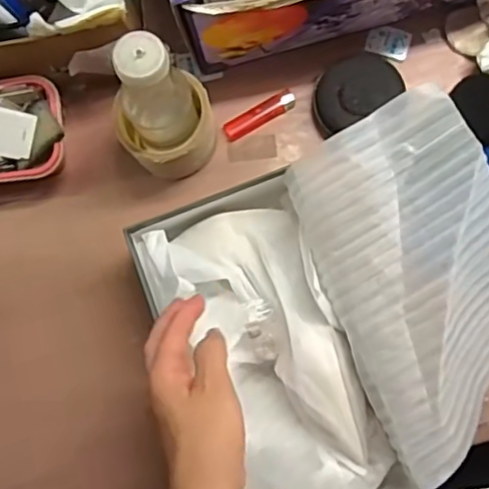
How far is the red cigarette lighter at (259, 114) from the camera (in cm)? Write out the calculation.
Edge pixels: (224, 136), (294, 95)
True size ≈ 8.5 cm
Size in pixels = √((294 − 224)² + (136 − 95)²) = 81 px
Focal length ≈ 620 px
Depth = focal length × true size / size in pixels = 620 × 8.5 / 81 = 65.1 cm
